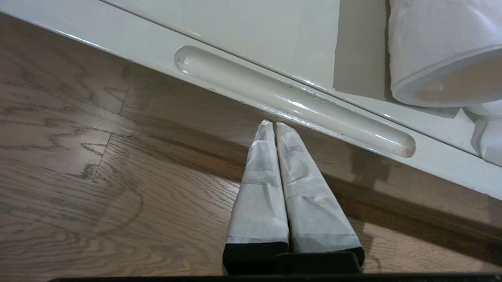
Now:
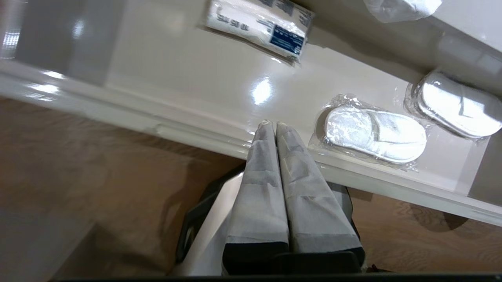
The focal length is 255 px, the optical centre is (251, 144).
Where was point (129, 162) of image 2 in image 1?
out of view
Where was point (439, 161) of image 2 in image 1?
out of view
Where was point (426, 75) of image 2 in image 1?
out of view
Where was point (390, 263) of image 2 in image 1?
out of view
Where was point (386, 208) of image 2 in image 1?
out of view
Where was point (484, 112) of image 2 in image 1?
out of view
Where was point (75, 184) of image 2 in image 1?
out of view
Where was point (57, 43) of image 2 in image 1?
out of view
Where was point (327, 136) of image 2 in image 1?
out of view
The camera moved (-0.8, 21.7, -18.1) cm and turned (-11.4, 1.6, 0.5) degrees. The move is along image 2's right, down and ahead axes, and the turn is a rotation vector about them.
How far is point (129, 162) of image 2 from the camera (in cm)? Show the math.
Same point in image 1: out of view, so can't triangulate
Estimated depth ≈ 83.6 cm
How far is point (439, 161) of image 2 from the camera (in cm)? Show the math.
Same point in image 1: out of view, so can't triangulate
Estimated depth ≈ 66.5 cm
